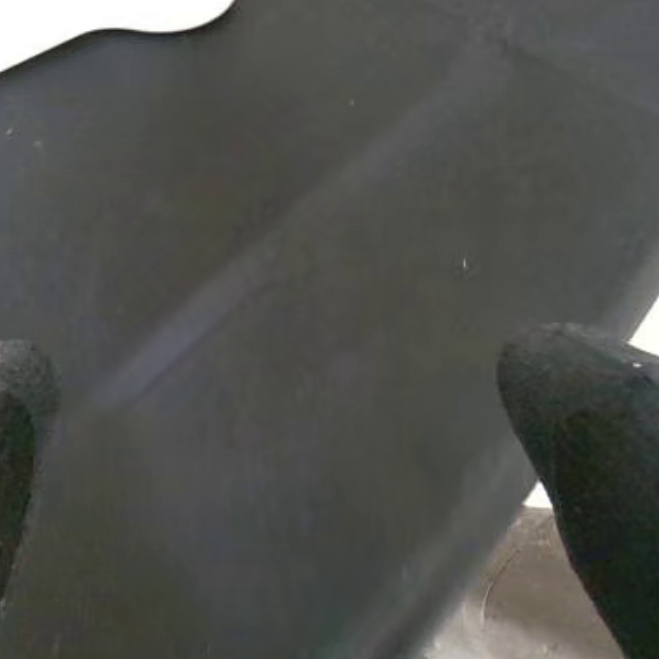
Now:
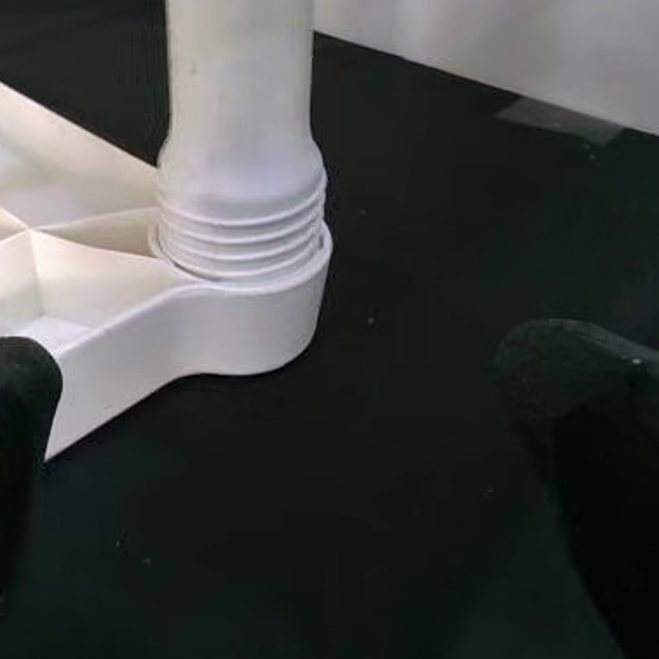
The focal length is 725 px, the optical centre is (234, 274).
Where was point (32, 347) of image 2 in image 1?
on the gripper
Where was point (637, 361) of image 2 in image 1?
on the gripper
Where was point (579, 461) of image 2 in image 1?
on the gripper
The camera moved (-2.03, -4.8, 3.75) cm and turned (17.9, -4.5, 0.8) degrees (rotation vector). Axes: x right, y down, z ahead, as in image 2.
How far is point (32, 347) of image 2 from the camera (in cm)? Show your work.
Same point in image 1: it moves with the camera, so can't triangulate
Estimated depth ≈ 9.8 cm
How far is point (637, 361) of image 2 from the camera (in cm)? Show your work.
Same point in image 1: it moves with the camera, so can't triangulate
Estimated depth ≈ 7.7 cm
